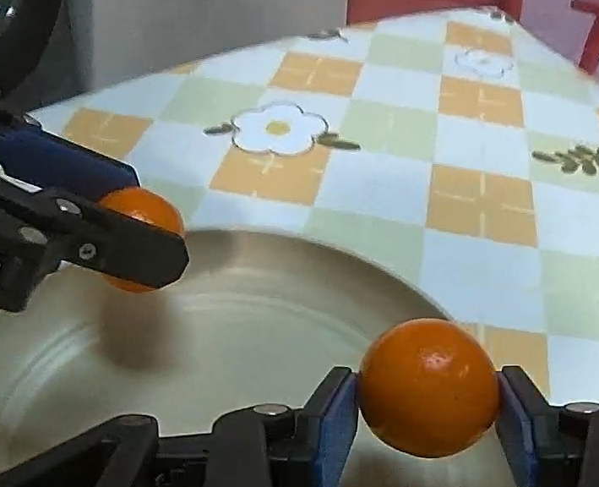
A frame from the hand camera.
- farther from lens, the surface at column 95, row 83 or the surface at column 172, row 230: The surface at column 95, row 83.
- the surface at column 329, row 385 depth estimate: 12.8 cm.
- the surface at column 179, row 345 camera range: 23.7 cm.
